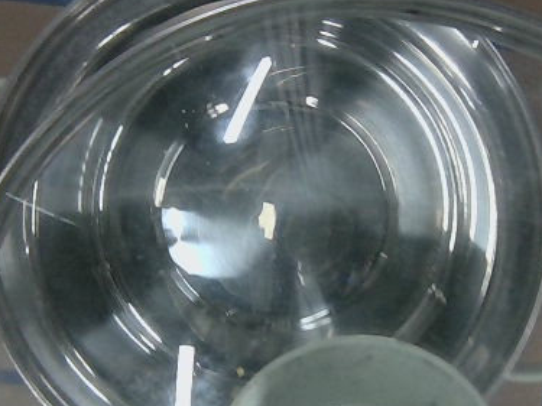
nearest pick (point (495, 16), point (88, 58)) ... point (495, 16)
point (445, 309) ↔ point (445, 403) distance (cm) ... 14.7
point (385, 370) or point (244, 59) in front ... point (385, 370)
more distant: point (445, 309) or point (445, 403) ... point (445, 309)
